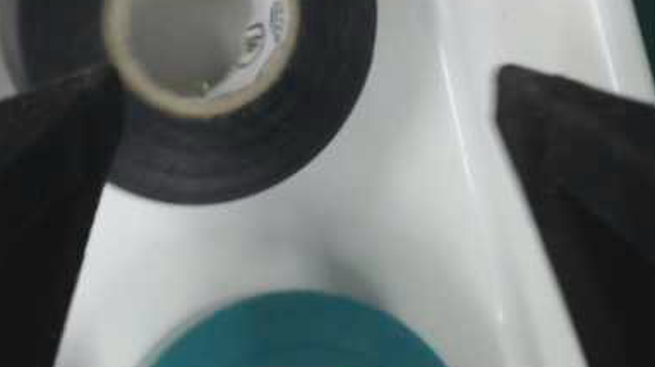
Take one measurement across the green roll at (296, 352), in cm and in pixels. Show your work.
Actual size ≈ 5.3 cm
Endpoints: (155, 352), (434, 352)
Size in the image = 434 − 155 = 279 px
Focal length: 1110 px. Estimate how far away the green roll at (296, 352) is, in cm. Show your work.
Distance = focal length × actual size / size in the image = 1110 × 5.3 / 279 = 21.1 cm
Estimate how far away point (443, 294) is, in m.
0.234
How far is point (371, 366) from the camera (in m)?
0.211
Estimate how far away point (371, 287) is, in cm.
23.1
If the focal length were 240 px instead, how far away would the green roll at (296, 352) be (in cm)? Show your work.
Distance = focal length × actual size / size in the image = 240 × 5.3 / 279 = 4.6 cm
